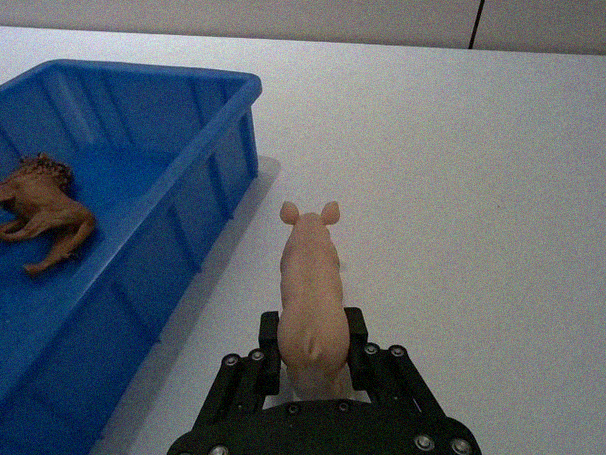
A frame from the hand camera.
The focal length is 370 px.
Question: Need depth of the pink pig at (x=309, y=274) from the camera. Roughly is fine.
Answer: About 16 centimeters.

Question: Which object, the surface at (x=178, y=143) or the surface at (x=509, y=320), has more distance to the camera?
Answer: The surface at (x=178, y=143).

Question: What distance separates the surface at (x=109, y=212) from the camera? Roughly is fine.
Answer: About 26 centimeters.

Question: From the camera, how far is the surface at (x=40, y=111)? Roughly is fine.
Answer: About 27 centimeters.

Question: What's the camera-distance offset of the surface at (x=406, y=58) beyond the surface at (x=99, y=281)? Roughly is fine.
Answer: About 29 centimeters.

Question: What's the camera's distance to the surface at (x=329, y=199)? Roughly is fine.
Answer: About 27 centimeters.

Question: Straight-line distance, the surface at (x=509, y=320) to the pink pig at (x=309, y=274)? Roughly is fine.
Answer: About 11 centimeters.

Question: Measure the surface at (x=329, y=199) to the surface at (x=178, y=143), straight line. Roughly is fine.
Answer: About 13 centimeters.

